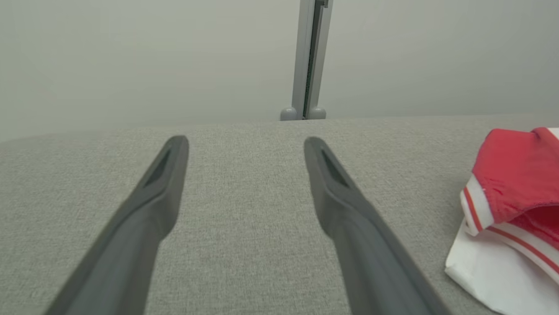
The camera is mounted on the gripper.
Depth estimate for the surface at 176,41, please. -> 59.1 cm
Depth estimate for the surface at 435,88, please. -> 73.7 cm
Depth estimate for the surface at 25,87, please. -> 60.0 cm
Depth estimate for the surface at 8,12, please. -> 51.0 cm
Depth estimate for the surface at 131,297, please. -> 6.3 cm
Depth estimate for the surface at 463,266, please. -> 22.9 cm
